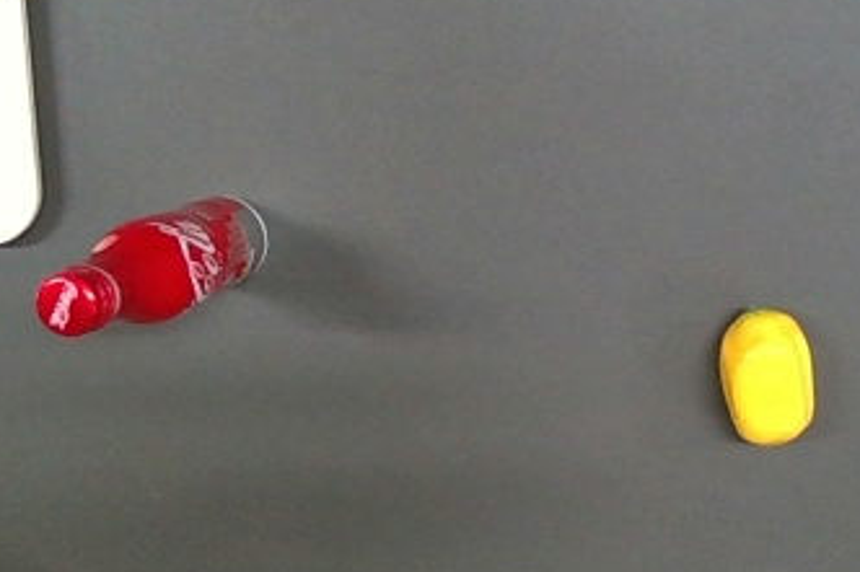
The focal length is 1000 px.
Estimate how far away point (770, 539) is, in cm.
61.8
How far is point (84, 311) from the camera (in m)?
0.416
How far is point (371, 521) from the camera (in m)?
0.621
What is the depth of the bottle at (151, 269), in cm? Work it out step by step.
True span ≈ 4.9 cm
Edge pixels: (137, 222), (166, 318)
Span in the image = √((166 − 137)² + (318 − 222)²) = 100 px
Depth = focal length × true span / span in the image = 1000 × 4.9 / 100 = 49.0 cm
